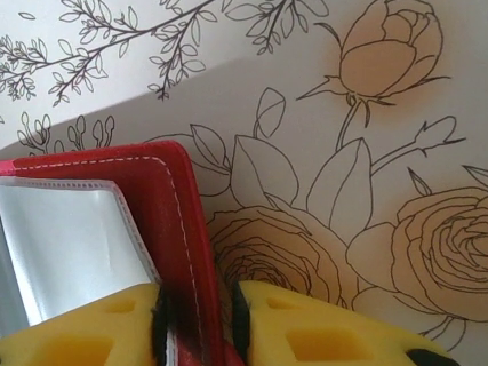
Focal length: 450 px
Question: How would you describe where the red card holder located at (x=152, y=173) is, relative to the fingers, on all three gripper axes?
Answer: left by 1.0 centimeters, then up by 2.5 centimeters, then forward by 1.1 centimeters

